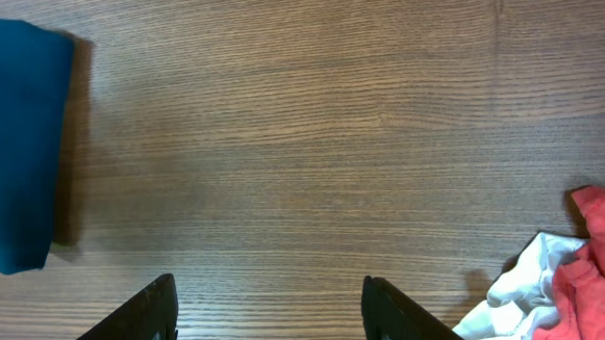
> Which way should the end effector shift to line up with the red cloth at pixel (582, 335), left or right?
right
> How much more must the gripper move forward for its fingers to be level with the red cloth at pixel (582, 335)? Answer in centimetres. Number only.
8.5
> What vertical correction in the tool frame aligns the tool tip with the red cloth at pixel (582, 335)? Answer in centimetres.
down 12.1
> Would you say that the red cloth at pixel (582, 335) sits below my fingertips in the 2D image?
yes
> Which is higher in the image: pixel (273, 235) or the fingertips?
pixel (273, 235)
